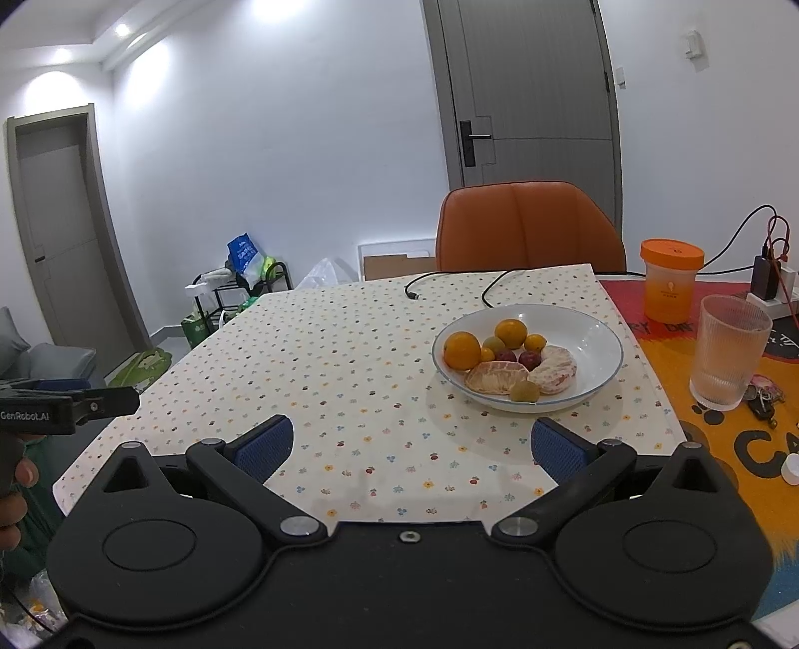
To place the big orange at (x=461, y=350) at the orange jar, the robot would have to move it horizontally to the right in the image.
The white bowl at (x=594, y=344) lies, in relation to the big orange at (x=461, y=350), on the right side of it in the image.
